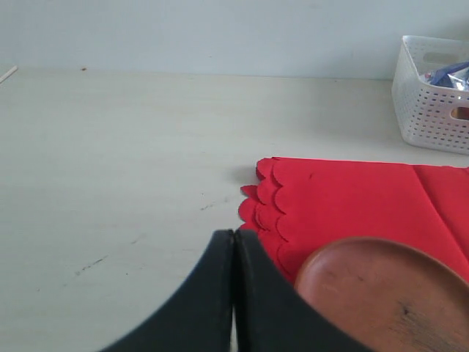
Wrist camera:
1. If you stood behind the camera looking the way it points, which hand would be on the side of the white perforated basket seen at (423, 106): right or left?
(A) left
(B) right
B
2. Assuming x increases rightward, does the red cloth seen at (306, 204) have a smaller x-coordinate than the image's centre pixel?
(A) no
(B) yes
A
